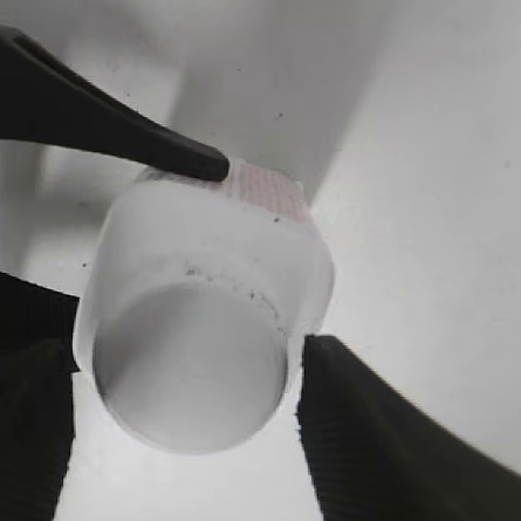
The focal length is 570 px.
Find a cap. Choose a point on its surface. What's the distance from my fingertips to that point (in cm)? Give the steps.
Where the fingertips would meet: at (188, 380), depth ≈ 12.1 cm
Cap: at (189, 367), depth ≈ 10.9 cm
Forward = object depth − fingertip depth = 10.9 − 12.1 = -1.2 cm
Right of the fingertips ≈ 0.0 cm
Down from the fingertips ≈ -0.5 cm
Straight-line distance = √(forward² + right² + down²) = √((-1.2)² + 0.0² + (-0.5)²) = 1.3 cm
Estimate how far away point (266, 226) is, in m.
0.130
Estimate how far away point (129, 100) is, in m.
0.209
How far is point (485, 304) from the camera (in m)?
0.223
